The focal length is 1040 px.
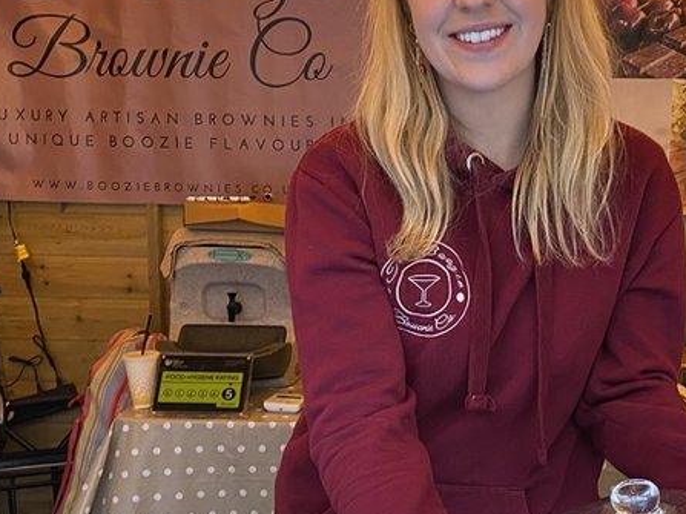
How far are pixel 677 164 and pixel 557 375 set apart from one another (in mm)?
1981

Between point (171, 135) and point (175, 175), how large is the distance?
125 mm

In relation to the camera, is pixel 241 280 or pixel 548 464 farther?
pixel 241 280

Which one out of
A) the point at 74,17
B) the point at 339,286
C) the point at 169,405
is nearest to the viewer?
the point at 339,286

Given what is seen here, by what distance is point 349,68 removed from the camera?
3.29 metres

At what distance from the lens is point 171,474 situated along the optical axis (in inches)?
110

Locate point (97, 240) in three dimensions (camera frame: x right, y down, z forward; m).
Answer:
(-0.78, -0.05, 3.55)

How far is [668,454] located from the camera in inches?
49.1

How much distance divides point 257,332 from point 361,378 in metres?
1.83

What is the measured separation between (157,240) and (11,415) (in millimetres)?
691

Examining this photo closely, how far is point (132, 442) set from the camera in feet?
9.17

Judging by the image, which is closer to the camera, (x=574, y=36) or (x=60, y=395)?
(x=574, y=36)

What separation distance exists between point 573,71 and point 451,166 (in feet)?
0.67

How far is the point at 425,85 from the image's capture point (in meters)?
1.36

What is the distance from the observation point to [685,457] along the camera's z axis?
1.22 meters

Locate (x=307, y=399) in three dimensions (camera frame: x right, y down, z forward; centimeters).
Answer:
(-4, 17, 126)

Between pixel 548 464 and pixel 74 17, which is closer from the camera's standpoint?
pixel 548 464

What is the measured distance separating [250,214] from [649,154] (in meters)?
1.80

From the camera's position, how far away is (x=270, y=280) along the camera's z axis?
10.2 feet

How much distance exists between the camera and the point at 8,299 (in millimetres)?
3633

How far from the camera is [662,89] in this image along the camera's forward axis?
121 inches

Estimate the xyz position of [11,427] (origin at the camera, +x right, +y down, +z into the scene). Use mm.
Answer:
(-1056, 551, 3577)

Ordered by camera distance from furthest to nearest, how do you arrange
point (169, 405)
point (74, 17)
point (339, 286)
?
point (74, 17), point (169, 405), point (339, 286)
